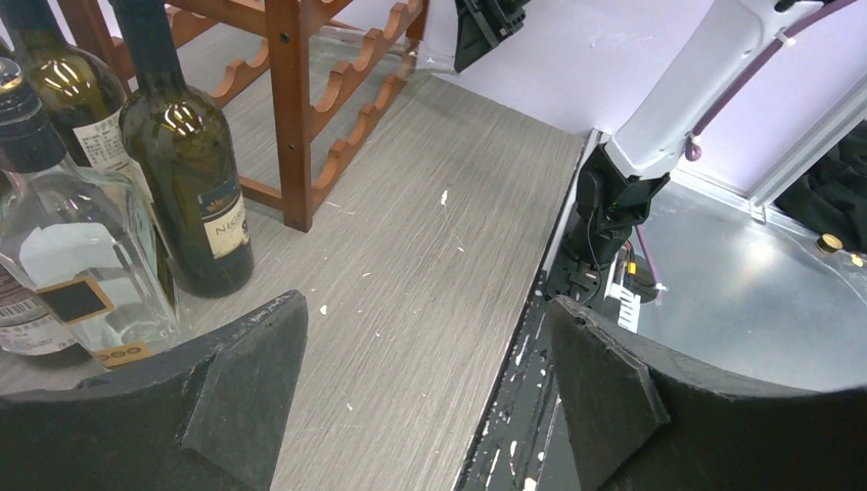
Q: To get the wine bottle located at (173, 120) farther from the gripper, should someone slide it left or right in the camera image?
A: left
Q: If the scalloped rail located at (348, 76) is handed over to where the wine bottle located at (173, 120) sits, which way does it travel in the image, right or left?
A: left
Q: With depth measured from the camera, does `depth(the wine bottle located at (173, 120)) > depth(the scalloped rail located at (348, 76))` hold?
A: no
Q: If a fog effect that thickens with distance were added to this image, which of the scalloped rail located at (348, 76) or the wine bottle located at (173, 120) would look more washed out?
A: the scalloped rail
